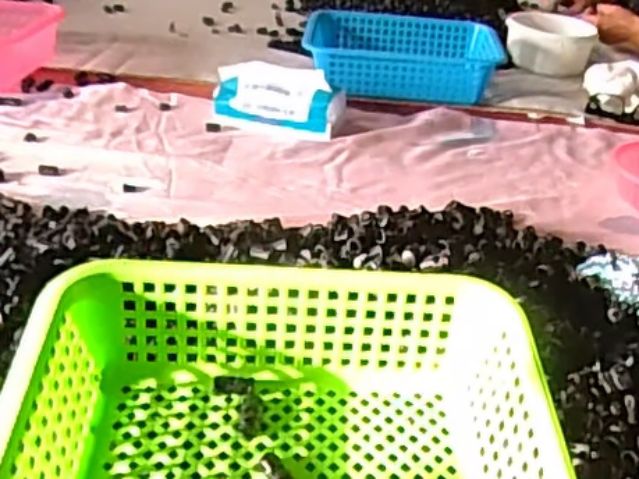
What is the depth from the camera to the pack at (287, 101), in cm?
102.7
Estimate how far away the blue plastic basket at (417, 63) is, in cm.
124.0
